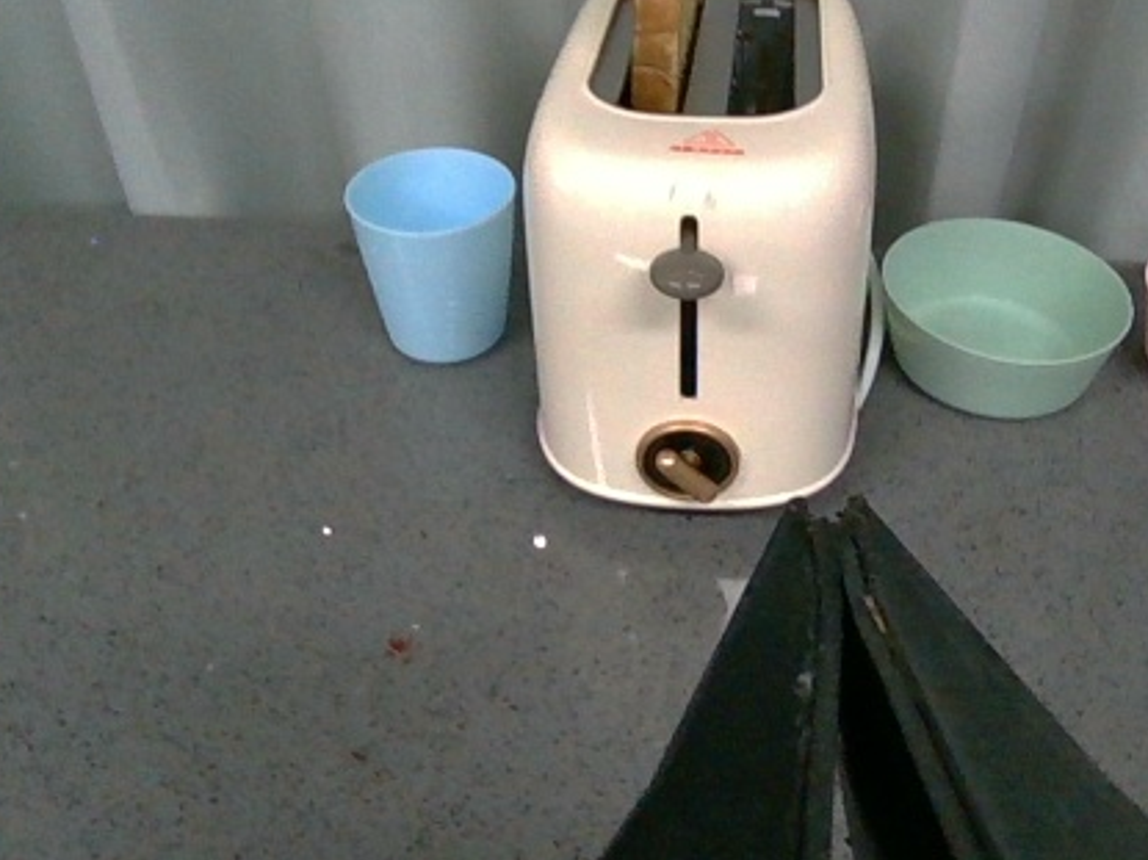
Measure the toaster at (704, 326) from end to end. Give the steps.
True size ≈ 19.0 cm
Edges: (693, 43), (712, 507)
Size in the image = √((712 - 693)² + (507 - 43)²) = 464 px
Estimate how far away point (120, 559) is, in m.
0.43
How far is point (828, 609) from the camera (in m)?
0.08
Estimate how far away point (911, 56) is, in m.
0.59
